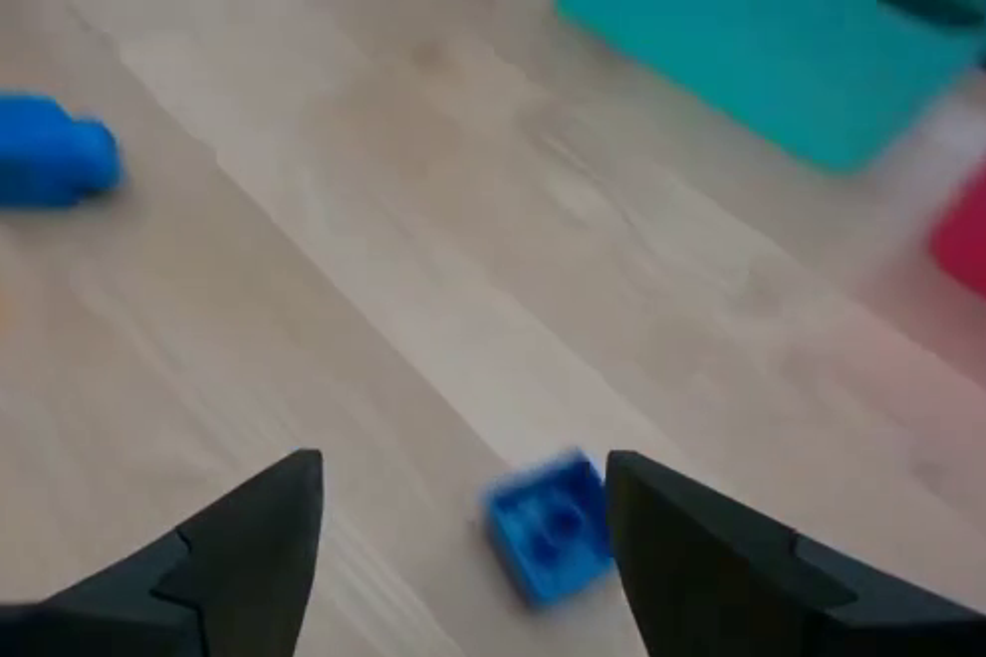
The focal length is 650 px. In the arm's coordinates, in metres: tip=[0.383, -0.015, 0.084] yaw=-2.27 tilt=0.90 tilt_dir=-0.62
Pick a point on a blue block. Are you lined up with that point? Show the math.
Blue block: pixel (546, 508)
Going straight down, the gripper lands at: (472, 587)
Gap right in the picture ~ 0.021 m
Gap up in the picture ~ 0.017 m
Picture right, in the arm's axes = (cos(yaw), sin(yaw)) = (cos(-2.27), sin(-2.27)) = (-0.644, -0.765)
Picture up, in the arm's axes = (-sin(yaw), cos(yaw)) = (0.765, -0.644)
Move = gap right * picture right + gap up * picture up = 0.021 * (-0.644, -0.765) + 0.017 * (0.765, -0.644) = (-0.001, -0.027) m
Goal = tip + move = (0.383, -0.015) + (-0.001, -0.027) = (0.382, -0.042) m
Length of the move = sqrt((-0.001)**2 + (-0.027)**2) = 0.027 m
Lined up (within 0.02 m)? 0.027 >= 0.02, so no
